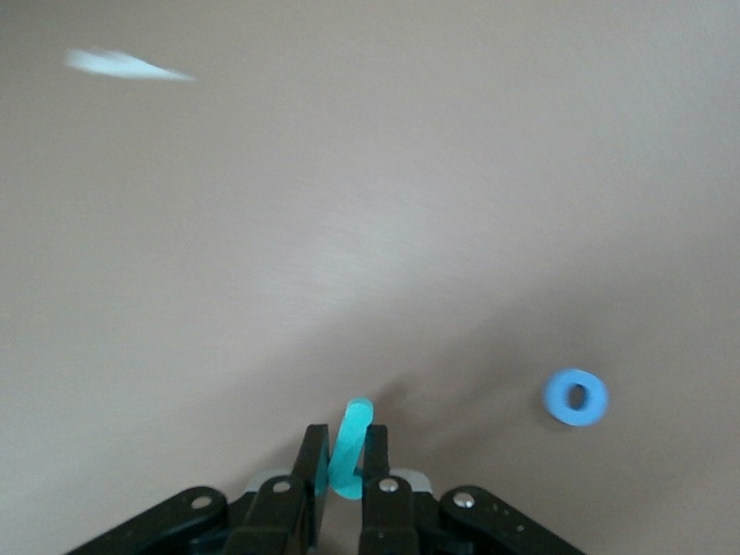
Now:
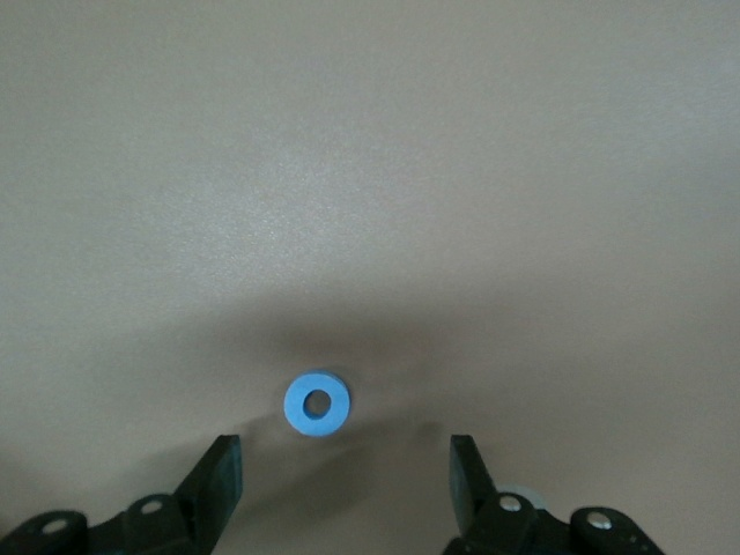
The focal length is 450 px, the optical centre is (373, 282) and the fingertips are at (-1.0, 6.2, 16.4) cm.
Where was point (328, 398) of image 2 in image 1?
[584, 391]
